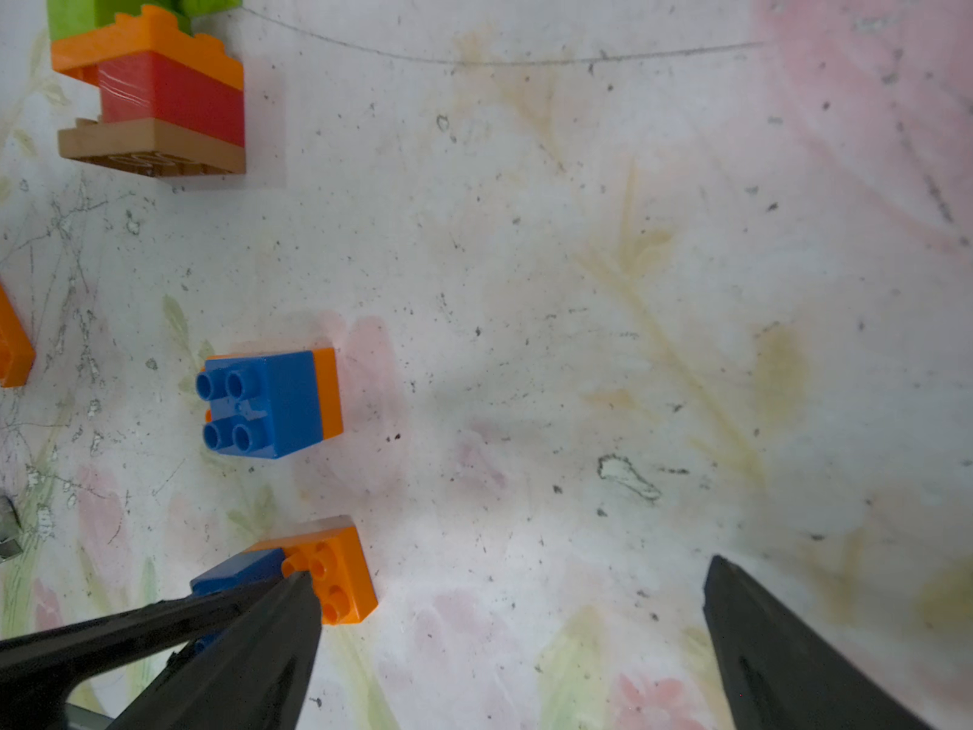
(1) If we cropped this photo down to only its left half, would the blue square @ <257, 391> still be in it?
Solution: Yes.
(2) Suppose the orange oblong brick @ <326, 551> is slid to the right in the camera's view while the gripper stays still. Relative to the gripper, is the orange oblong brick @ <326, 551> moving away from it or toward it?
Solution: Toward it.
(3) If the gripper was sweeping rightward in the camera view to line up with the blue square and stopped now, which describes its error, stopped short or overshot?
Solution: Overshot.
